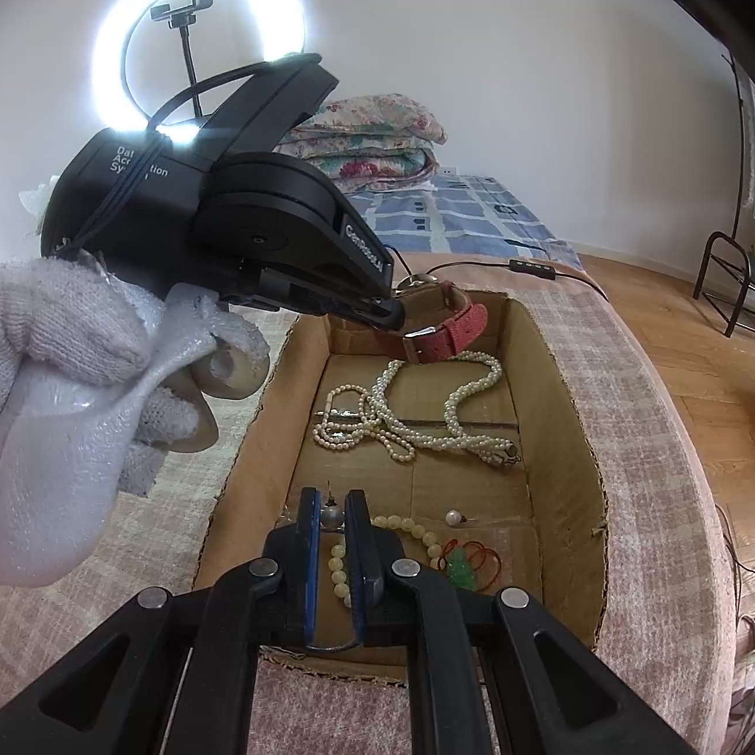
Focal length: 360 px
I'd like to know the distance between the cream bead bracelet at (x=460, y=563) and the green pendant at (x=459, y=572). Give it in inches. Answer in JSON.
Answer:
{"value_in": 0.2}
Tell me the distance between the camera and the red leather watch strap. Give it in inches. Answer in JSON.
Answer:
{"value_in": 6.7}
